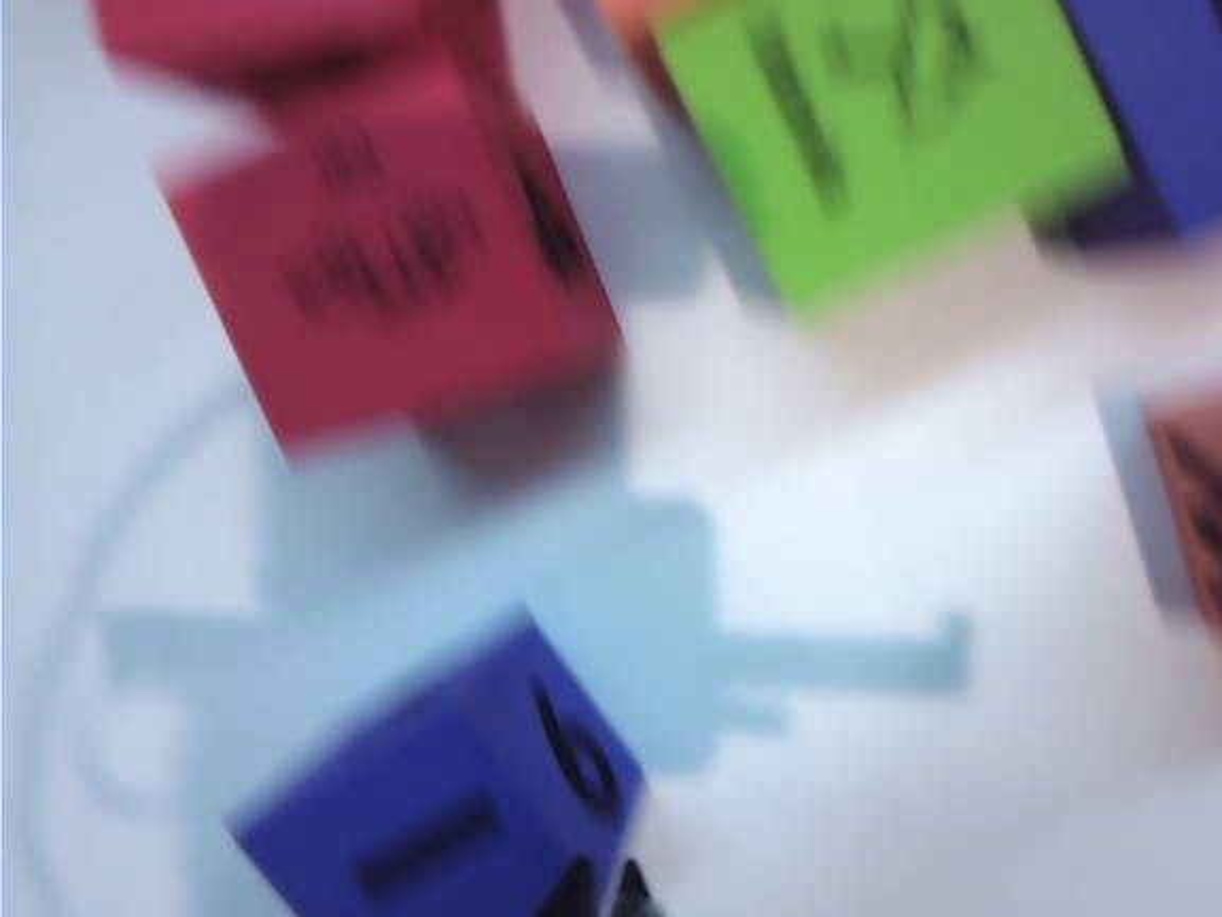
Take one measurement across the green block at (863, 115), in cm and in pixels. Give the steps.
Actual size ≈ 5.0 cm
Edges: (721, 170), (1072, 36)
Size in pixels = √((1072 - 721)² + (170 - 36)²) = 376 px
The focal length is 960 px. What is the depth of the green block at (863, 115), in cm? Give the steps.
Depth = focal length × actual size / size in pixels = 960 × 5.0 / 376 = 12.8 cm
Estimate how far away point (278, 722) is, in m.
0.224
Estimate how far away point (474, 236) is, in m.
0.145
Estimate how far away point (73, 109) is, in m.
0.198
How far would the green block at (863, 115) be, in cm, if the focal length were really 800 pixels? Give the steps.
Depth = focal length × actual size / size in pixels = 800 × 5.0 / 376 = 10.6 cm
